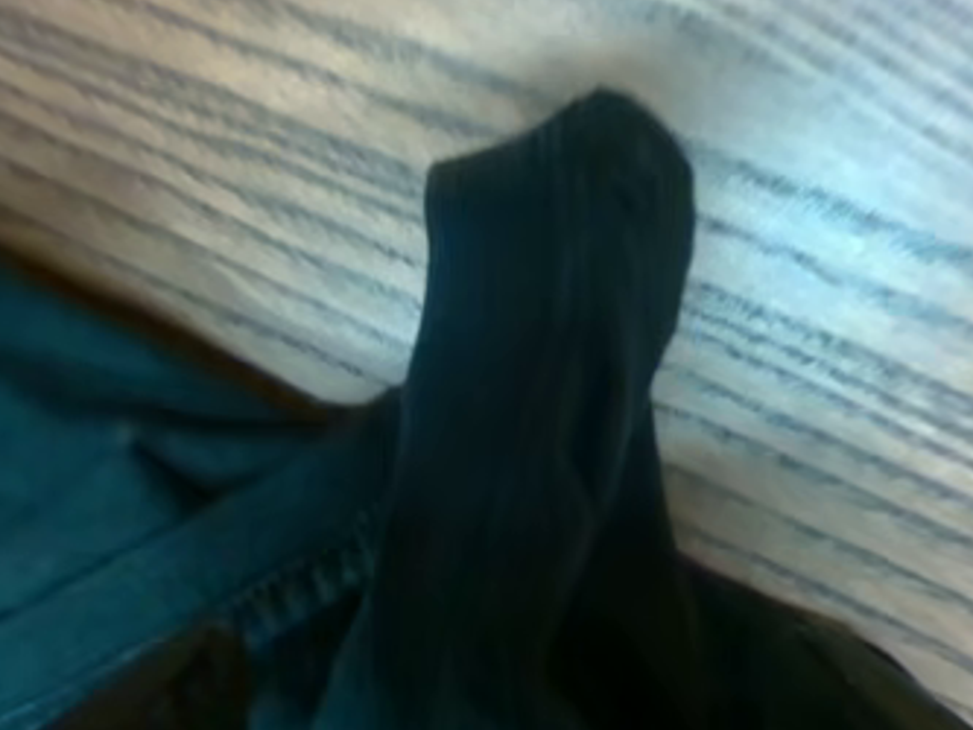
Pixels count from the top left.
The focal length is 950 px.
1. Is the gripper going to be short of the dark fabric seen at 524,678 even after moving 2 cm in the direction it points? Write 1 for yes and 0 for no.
1
